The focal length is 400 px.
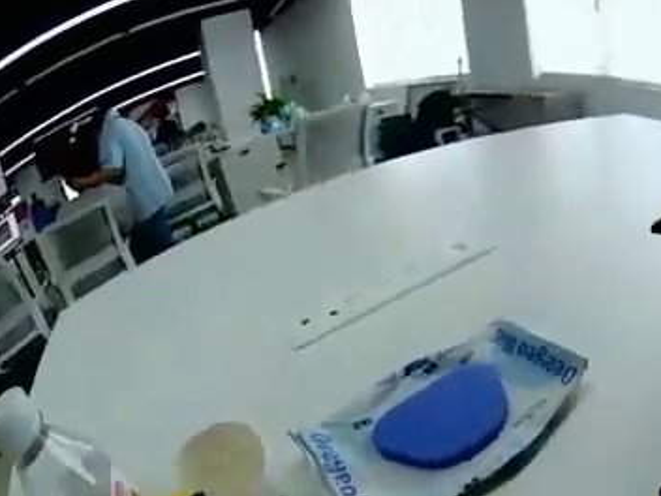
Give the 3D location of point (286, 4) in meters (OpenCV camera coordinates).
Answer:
(-0.867, -3.697, 5.214)

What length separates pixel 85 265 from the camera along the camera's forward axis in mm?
2044

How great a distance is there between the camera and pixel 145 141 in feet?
7.38

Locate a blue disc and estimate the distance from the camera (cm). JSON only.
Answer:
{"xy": [442, 418], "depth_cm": 25.9}

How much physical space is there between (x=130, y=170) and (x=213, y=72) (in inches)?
140.34

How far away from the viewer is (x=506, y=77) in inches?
100.01

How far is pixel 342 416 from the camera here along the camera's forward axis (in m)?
0.29

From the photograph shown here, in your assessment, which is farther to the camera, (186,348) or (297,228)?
(297,228)

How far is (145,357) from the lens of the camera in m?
0.48

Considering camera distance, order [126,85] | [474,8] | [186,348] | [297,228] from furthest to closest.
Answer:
1. [126,85]
2. [474,8]
3. [297,228]
4. [186,348]

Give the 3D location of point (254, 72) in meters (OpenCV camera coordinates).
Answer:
(-1.185, -2.532, 5.280)

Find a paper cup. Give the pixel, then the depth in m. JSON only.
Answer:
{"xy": [237, 491], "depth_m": 0.185}

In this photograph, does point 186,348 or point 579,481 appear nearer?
point 579,481

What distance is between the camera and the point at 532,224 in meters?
0.53

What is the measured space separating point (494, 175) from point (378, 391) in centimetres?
62.7

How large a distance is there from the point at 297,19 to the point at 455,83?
11.141 ft

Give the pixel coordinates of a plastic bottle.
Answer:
(53, 474)

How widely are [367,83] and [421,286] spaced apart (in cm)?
427.2

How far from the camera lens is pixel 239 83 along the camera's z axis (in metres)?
5.24

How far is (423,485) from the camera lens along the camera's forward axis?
21.6 centimetres
